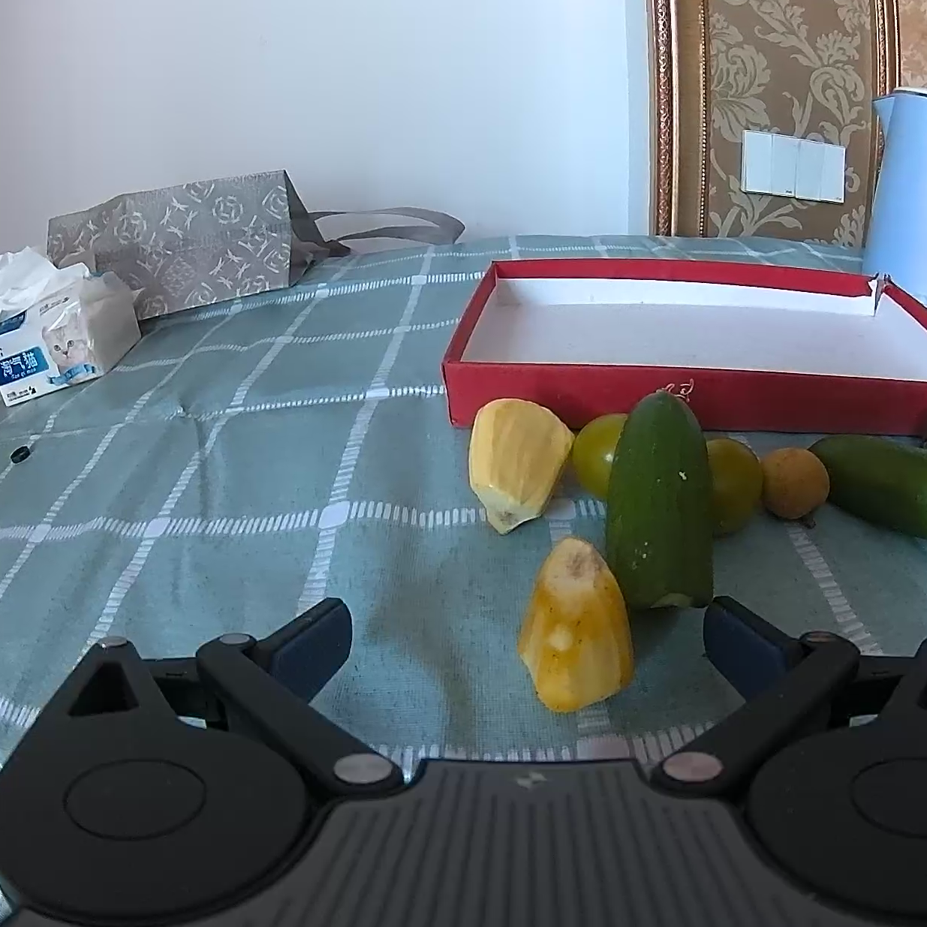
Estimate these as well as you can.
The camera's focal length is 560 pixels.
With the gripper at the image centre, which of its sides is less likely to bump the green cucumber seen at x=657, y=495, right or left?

left

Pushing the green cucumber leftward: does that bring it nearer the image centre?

yes

